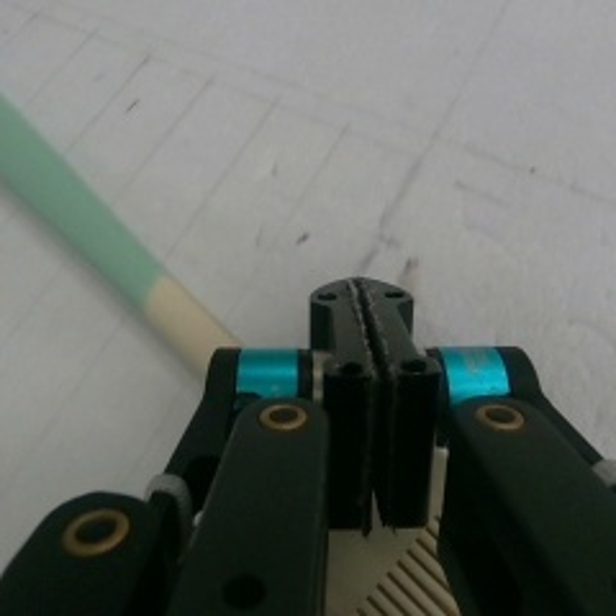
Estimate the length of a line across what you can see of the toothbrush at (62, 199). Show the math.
Actual size ≈ 1.3 cm
Edges: (42, 220), (82, 180)
Apparent size = √((82 − 42)² + (220 − 180)²) = 57 px
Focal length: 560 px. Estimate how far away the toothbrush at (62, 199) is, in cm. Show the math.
Distance = focal length × actual size ÷ apparent size = 560 × 1.3 ÷ 57 = 12.8 cm
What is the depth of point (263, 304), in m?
0.117
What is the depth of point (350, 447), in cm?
7.4
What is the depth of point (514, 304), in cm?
11.5
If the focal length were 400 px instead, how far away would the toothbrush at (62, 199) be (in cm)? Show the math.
Distance = focal length × actual size ÷ apparent size = 400 × 1.3 ÷ 57 = 9.1 cm
